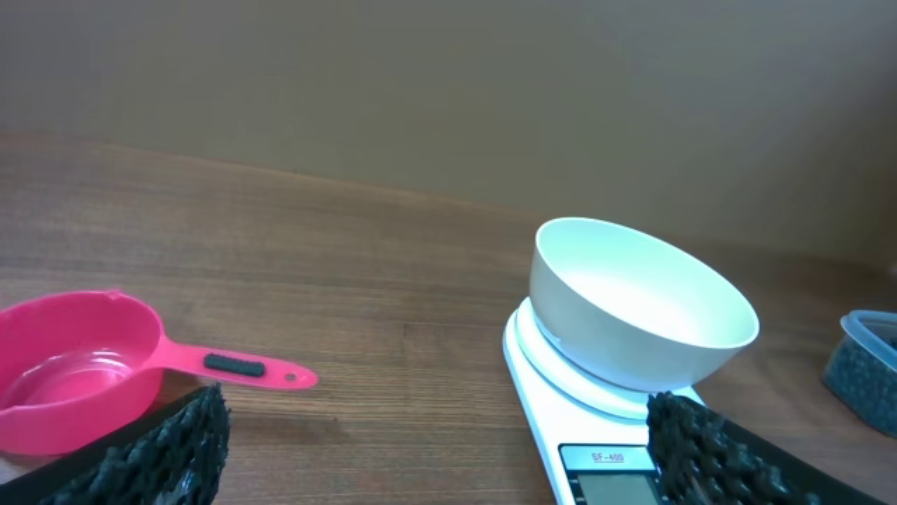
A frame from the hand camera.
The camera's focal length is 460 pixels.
Q: Is the fingertip distance to the white scale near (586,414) shorter than 60 centimetres?
1) No
2) Yes
A: 2
Q: How far do I shift left or right to line up with the white bowl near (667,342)?
1) 13.1 centimetres to the right
2) 13.1 centimetres to the left
A: 1
Q: How much more forward travel do the fingers need to be level with the pink scoop?
1) 28.4 centimetres
2) 15.0 centimetres
A: 2
Q: how much further forward from the fingertips to the white bowl
1) 7.3 centimetres
2) 15.0 centimetres
3) 30.9 centimetres
A: 2
Q: Should the end effector go left or right so it's aligned with the pink scoop?
1) left
2) right
A: 1
